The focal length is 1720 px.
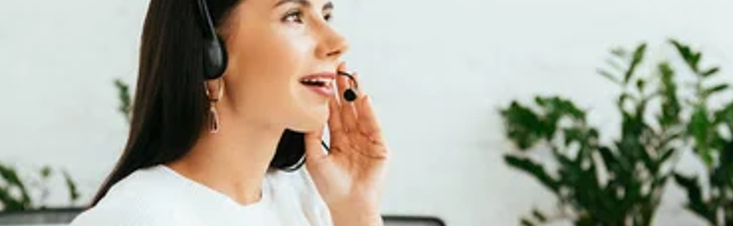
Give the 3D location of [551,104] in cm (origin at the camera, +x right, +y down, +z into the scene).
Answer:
(41, -2, 377)

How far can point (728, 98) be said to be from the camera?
160 inches

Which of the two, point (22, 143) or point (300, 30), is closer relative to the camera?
point (300, 30)

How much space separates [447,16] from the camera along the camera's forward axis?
4.01 metres

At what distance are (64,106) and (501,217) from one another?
1.05 meters

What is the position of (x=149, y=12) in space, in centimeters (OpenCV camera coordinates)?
(-18, -8, 140)

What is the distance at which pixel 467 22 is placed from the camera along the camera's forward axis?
4012 mm

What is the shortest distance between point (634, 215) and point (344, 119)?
2251 millimetres

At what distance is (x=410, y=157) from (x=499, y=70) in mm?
293

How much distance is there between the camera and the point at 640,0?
4029 millimetres

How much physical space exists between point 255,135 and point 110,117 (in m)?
2.62

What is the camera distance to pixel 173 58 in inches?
53.9

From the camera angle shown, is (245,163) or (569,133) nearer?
(245,163)

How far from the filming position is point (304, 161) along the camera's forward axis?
153 cm

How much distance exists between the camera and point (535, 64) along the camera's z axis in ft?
13.2

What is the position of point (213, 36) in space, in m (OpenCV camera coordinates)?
(-0.12, -0.06, 1.37)

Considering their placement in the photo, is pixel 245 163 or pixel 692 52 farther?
pixel 692 52

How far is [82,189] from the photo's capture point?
157 inches

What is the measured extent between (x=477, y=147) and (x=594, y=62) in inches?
13.3

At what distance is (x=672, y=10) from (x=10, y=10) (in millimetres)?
1543

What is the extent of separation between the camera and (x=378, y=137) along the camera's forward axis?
60.6 inches
